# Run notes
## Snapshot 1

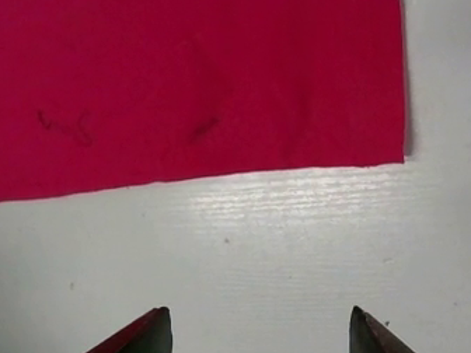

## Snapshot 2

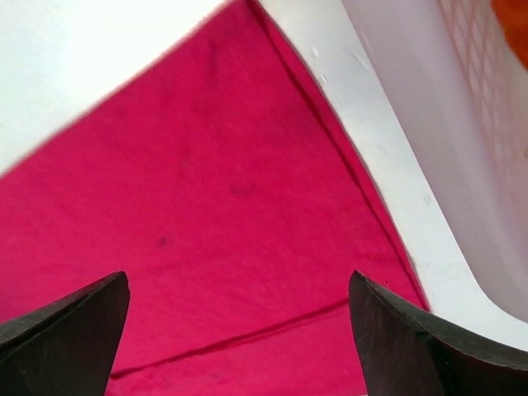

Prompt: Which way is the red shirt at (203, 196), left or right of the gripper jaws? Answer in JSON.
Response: {"value": "left"}

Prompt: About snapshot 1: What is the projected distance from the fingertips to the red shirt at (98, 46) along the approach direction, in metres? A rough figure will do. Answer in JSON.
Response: {"value_m": 0.21}

